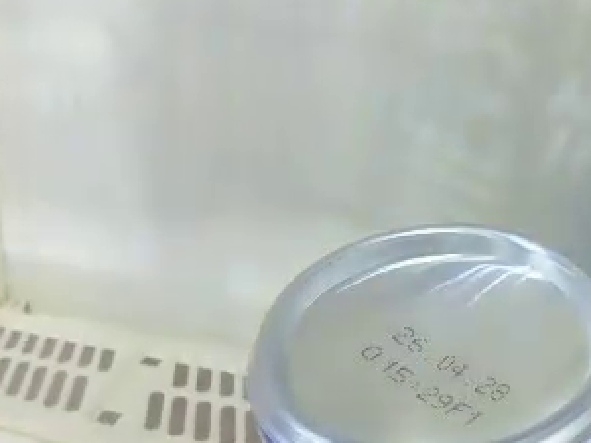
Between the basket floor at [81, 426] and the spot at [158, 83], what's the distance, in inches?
~5.8 inches
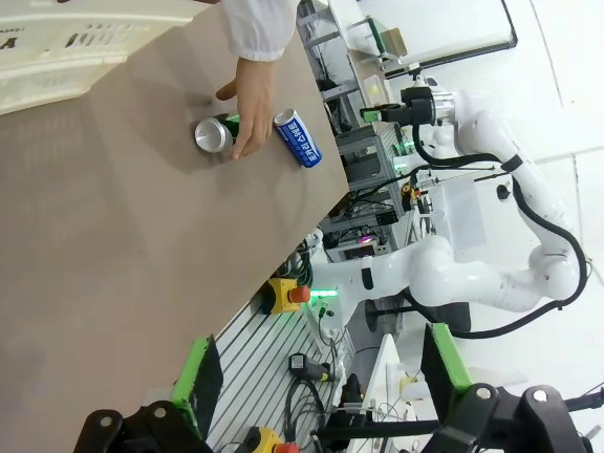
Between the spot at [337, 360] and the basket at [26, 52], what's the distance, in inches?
~42.8 inches
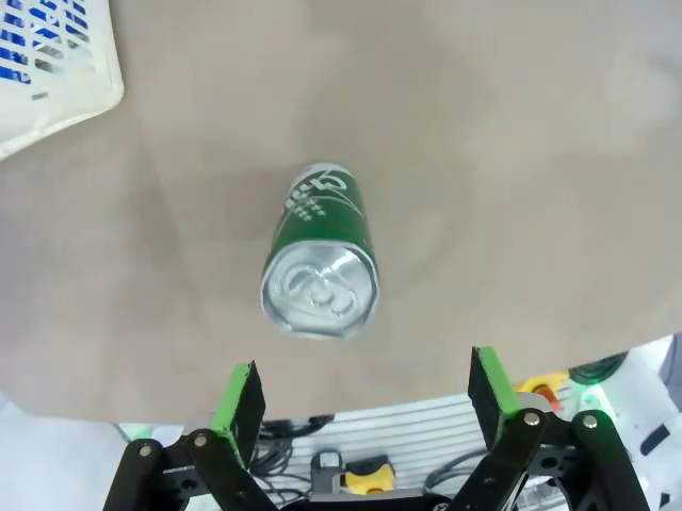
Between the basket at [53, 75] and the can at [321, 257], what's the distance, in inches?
~7.5 inches
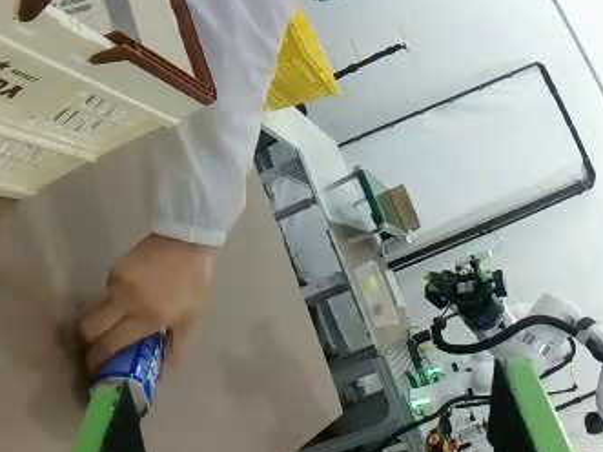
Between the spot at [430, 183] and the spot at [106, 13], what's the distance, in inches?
~158.1 inches
